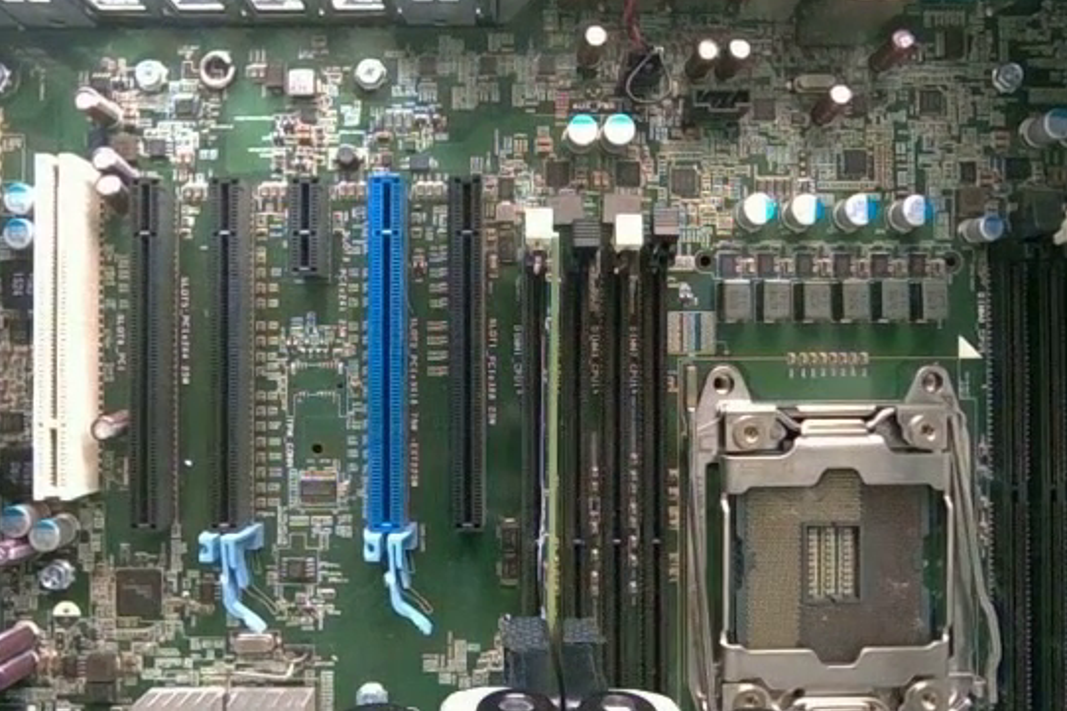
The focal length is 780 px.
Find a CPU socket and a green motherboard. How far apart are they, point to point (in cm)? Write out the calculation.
CPU socket: pixel (831, 552), depth ≈ 20.3 cm
Green motherboard: pixel (319, 658), depth ≈ 20.4 cm
Difference across the image ≈ 13.8 cm
Depth difference = 20.4 − 20.3 = 0.1 cm
Total distance = √(difference across the image² + depth difference²) = √(13.8² + 0.1²) = 13.8 cm
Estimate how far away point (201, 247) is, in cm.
20.5
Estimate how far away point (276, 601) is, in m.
0.204
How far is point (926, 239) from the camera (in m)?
0.207
